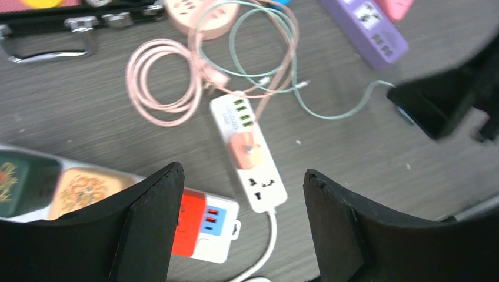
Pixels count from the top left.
[request] Is the gap between the fingertips and the orange plug adapter seen at x=245, y=148 smaller than 20 centimetres? (yes/no)
[reply] Yes.
